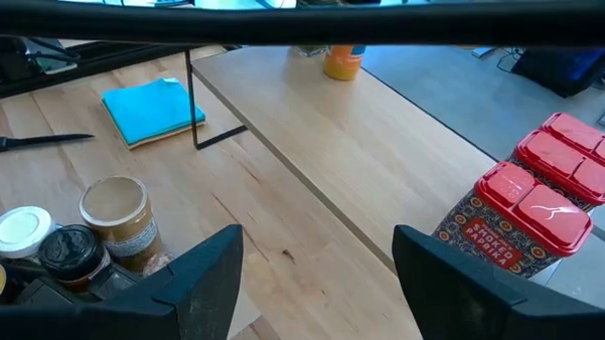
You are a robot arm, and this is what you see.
### Would a move to the left bring the gripper in line with the tan-lidded jar at [116, 211]?
yes

### Would a move to the left bring the gripper in line with the black lid at [71, 249]?
yes

### Compute the distance along the gripper's forward axis from the finger tips to the tan-lidded jar at [116, 211]. Roughly is fine. Tell me briefly.
The approach-axis offset between the TCP and the tan-lidded jar at [116, 211] is 17 cm.

